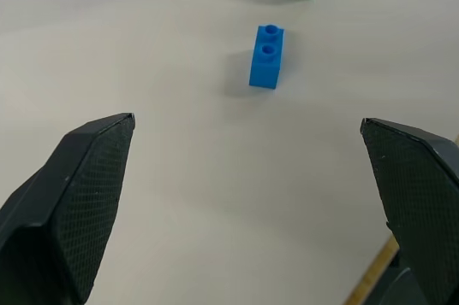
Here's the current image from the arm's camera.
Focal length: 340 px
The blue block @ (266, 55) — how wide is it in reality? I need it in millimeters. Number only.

16

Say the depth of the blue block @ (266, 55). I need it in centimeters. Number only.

18.1

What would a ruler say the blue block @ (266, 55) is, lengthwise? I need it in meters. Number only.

0.038

